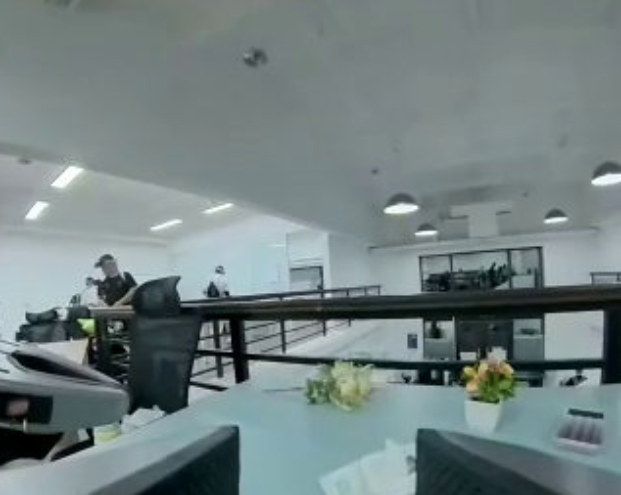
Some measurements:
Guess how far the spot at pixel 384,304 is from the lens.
Around 0.918m.
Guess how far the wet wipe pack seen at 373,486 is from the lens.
Around 0.292m.
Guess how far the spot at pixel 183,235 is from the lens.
Around 6.681m.
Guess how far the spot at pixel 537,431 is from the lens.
Around 0.398m.
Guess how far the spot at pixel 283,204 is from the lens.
Around 4.484m.
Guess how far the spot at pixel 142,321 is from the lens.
Around 1.302m.
